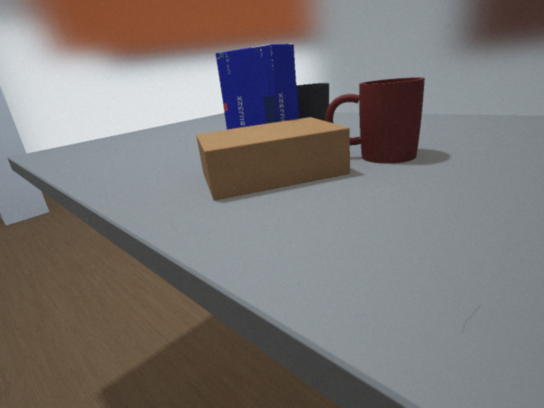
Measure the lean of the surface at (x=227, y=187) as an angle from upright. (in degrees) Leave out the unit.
0
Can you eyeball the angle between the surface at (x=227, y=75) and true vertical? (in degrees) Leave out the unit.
0
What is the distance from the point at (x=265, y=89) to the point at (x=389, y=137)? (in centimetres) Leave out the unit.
17
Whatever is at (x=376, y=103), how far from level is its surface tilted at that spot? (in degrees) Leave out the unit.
89
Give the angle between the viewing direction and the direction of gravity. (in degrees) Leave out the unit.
68
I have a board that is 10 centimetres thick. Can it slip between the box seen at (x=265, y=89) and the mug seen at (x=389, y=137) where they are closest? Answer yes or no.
no
